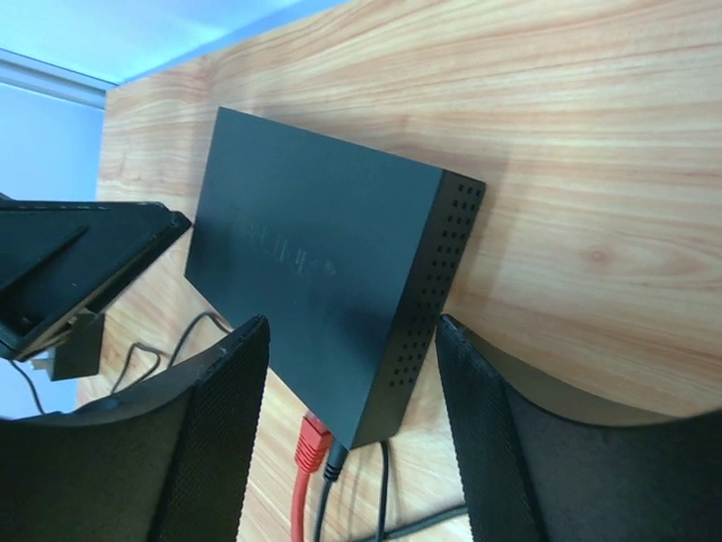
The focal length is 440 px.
does the camera sit more than 30 cm from the black plug at pixel (335, 461)
Yes or no? no
What's the camera depth reading for pixel (271, 314) in centimeters? A rough figure will do. around 19 cm
Give the range difference of pixel (362, 115) relative to pixel (563, 337). (Unit: centimeters) A rough figure will do. around 6 cm
So is the red plug at pixel (311, 443) further from the camera than 40 cm, would you say? Yes or no? no
What's the range from the camera to pixel (658, 331) in centimeters? A rough figure will do. around 11 cm
